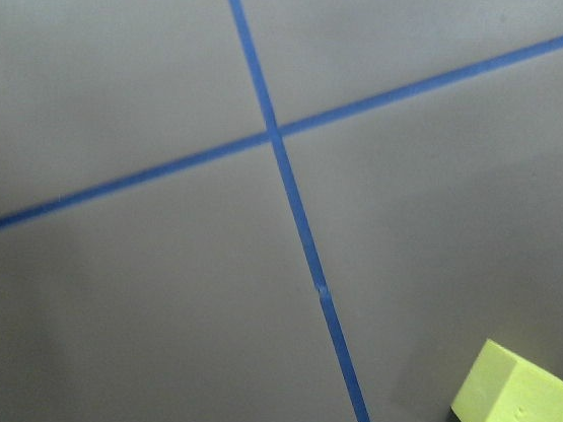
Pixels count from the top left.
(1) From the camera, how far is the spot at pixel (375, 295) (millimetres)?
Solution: about 385 millimeters
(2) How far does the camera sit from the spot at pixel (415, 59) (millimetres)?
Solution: about 393 millimeters
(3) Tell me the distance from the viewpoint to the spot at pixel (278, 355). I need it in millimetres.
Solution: about 389 millimeters
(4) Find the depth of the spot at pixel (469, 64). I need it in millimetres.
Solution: about 389 millimeters
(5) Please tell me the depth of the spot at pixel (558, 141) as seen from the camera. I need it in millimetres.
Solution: about 379 millimeters
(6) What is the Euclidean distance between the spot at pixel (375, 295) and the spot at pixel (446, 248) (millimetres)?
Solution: about 70 millimeters
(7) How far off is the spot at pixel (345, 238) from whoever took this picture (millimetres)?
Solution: about 390 millimeters
